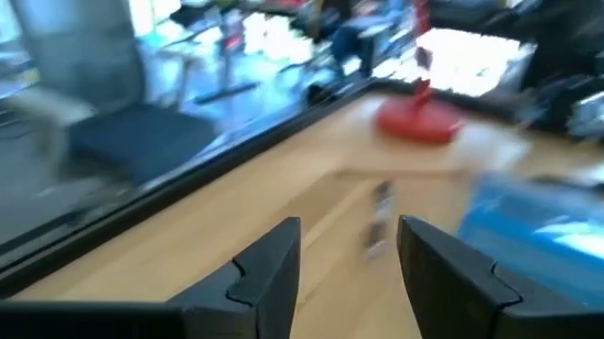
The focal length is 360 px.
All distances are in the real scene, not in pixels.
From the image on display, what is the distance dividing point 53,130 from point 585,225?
1363 millimetres

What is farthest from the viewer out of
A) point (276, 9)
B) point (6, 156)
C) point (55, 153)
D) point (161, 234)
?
point (276, 9)

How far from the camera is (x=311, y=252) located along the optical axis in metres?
0.35

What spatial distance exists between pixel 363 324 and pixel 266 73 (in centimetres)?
366.2

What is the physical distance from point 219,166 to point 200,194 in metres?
0.05

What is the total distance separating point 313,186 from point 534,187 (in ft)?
0.93

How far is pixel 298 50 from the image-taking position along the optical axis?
358.8 cm

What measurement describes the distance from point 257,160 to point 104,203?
1.12m

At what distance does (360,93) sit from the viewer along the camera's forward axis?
75.8 cm

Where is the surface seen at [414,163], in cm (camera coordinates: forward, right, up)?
(52.0, 16.6, 0.9)

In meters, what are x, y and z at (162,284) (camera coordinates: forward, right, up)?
(0.303, -0.118, -0.098)

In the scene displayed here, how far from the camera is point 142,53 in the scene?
5.371 feet

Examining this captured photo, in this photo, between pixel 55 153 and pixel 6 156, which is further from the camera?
pixel 6 156

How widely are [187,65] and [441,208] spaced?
149.9cm

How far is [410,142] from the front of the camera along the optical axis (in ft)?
1.90

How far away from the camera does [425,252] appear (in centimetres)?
8.4

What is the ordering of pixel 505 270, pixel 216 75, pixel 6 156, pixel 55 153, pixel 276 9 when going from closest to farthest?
pixel 505 270 → pixel 55 153 → pixel 6 156 → pixel 276 9 → pixel 216 75

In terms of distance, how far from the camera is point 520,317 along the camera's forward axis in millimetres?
52

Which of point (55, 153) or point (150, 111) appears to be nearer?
point (55, 153)

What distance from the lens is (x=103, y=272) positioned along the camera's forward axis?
30.9 cm

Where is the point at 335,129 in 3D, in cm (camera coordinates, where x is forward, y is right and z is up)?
(60.7, 5.7, 6.8)

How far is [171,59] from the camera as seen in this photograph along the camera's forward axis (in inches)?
67.44

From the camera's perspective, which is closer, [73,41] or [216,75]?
[73,41]
